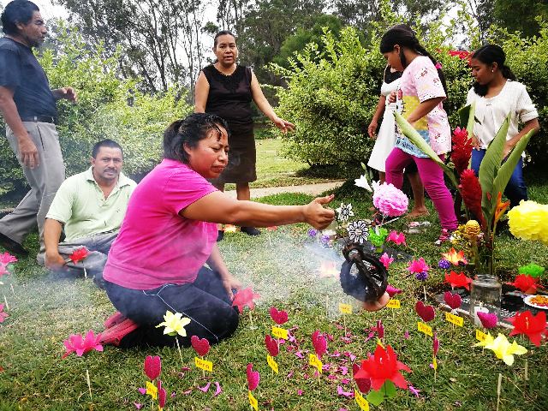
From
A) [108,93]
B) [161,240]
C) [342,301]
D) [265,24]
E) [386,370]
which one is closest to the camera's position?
[386,370]

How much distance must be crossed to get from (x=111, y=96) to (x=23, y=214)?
6.50ft

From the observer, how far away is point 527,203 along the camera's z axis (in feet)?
5.12

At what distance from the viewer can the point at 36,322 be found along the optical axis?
2.63 metres

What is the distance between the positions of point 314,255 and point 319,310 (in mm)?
1101

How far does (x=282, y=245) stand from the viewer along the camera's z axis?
12.9 feet

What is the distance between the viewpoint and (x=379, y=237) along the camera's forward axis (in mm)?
3045

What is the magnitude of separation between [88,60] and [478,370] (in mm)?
5113

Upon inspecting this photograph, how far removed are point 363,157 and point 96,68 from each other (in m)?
3.53

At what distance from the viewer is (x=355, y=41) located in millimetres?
5680

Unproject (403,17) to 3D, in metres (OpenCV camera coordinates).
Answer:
(1.75, -2.53, 5.68)

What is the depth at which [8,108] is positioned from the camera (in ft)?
10.4

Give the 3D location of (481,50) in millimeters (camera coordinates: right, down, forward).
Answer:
(1679, -1250, 3410)

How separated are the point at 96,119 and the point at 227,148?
3421 mm

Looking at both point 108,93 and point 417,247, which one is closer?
point 417,247

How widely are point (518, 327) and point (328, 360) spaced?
32.2 inches

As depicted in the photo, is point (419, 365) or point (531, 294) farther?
point (531, 294)

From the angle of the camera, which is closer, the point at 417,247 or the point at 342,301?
the point at 342,301

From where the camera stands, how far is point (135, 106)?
643 cm

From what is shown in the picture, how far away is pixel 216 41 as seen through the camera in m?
4.00

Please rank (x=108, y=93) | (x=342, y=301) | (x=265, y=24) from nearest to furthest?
(x=342, y=301) → (x=108, y=93) → (x=265, y=24)

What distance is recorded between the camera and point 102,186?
345 centimetres

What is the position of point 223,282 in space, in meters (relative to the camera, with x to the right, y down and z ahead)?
(-0.31, 0.47, 2.58)
